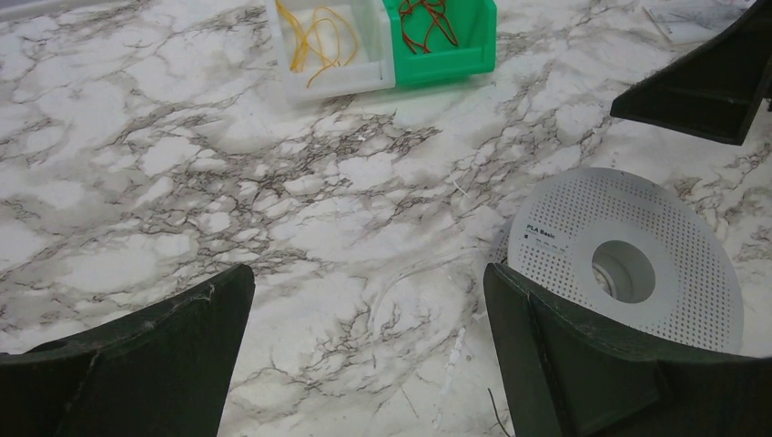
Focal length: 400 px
Give the along-axis distance from the fingertip plane to the perforated white spool at [591, 207].
A. 2 inches
B. 6 inches
C. 11 inches
D. 3 inches
Answer: B. 6 inches
Give the along-axis distance from the fingertip plane to the white bin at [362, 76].
A. 48 inches
B. 12 inches
C. 24 inches
Answer: B. 12 inches
Give the horizontal offset in the image from the fingertips to the perforated white spool at [591, 207].
A. 7 inches to the right
B. 7 inches to the left
Answer: A. 7 inches to the right
Would the gripper have to move left or right to meet the white bin?
A. left
B. right
Answer: A. left
